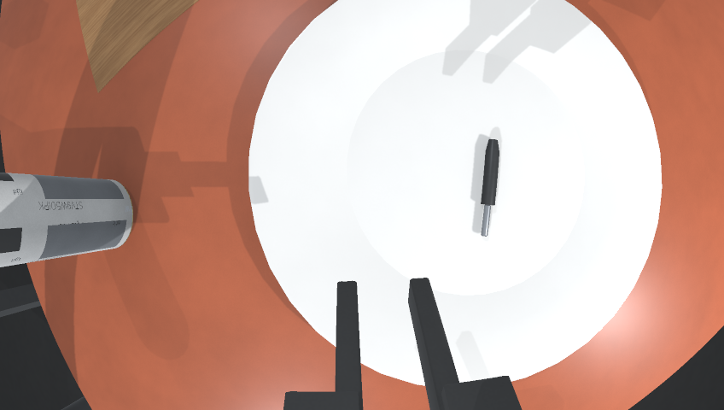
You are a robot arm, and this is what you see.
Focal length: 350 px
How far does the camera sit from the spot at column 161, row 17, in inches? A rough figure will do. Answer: Maybe 9 inches.
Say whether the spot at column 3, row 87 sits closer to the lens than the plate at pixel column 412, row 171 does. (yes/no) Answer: no
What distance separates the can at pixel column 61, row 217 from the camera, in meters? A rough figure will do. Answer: The can at pixel column 61, row 217 sits about 0.15 meters away.
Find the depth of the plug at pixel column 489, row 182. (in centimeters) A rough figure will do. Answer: Roughly 19 centimeters.
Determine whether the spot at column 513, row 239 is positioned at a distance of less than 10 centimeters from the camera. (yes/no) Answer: no
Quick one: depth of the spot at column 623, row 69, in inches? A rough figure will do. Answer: Estimated at 7 inches.
